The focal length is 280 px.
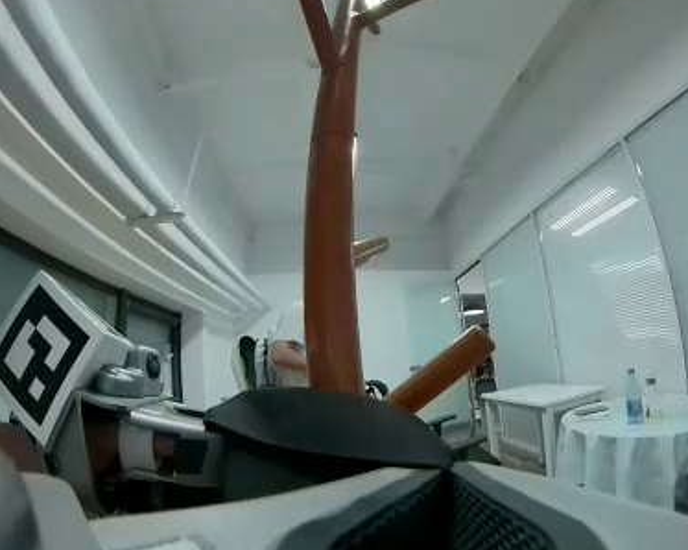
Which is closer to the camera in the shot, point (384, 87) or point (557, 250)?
point (557, 250)

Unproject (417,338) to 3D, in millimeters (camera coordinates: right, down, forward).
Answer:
(1051, 926, 3918)

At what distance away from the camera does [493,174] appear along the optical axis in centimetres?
300.8

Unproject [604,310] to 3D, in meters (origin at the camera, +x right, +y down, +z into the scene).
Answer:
(1.742, 0.183, 1.339)

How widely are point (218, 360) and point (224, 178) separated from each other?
209.9cm

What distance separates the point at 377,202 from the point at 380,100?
169.7cm

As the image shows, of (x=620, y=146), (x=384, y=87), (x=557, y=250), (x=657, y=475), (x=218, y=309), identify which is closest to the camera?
(x=657, y=475)

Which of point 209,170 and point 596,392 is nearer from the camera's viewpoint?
point 596,392

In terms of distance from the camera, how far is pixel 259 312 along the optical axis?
4.102m

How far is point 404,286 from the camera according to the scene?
4.170m

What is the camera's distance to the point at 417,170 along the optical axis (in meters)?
3.420

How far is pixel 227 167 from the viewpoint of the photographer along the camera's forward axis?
330.2 cm

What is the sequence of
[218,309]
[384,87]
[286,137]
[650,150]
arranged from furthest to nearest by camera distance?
1. [218,309]
2. [286,137]
3. [384,87]
4. [650,150]

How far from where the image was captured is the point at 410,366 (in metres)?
3.781

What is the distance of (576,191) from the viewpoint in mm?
1679

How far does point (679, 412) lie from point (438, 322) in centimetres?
352.2

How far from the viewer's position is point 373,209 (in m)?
4.278

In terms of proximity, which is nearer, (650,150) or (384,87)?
(650,150)

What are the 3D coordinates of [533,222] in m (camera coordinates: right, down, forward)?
(1.731, -0.574, 2.228)

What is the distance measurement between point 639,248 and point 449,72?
2.101 meters

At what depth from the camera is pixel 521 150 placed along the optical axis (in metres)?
2.442

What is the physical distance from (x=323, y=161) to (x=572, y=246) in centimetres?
232.3

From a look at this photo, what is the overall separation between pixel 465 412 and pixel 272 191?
13.619 ft
